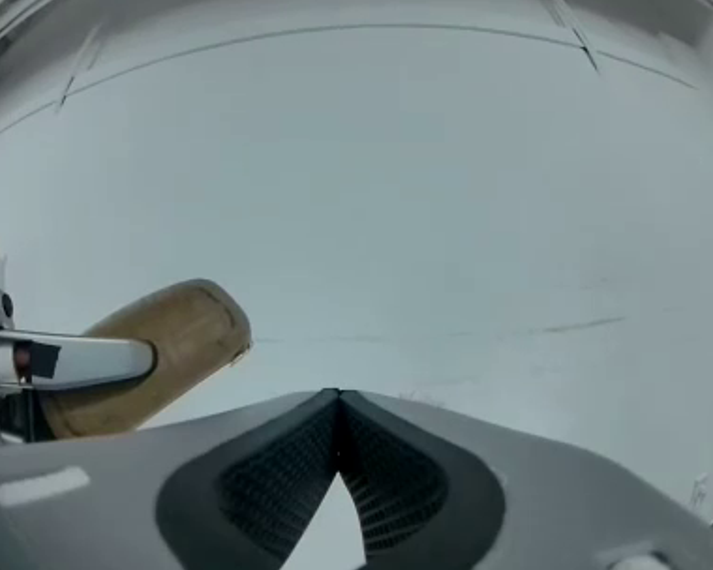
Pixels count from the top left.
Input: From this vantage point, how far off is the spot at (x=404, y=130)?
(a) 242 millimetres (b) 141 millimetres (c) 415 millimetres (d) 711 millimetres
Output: (d) 711 millimetres
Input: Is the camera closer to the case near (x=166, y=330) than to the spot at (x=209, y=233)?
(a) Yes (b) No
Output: (a) Yes
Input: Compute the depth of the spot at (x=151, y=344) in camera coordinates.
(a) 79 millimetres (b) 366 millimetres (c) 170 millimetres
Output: (c) 170 millimetres
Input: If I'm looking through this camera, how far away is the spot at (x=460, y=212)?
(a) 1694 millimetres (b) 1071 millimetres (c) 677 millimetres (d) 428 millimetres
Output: (c) 677 millimetres
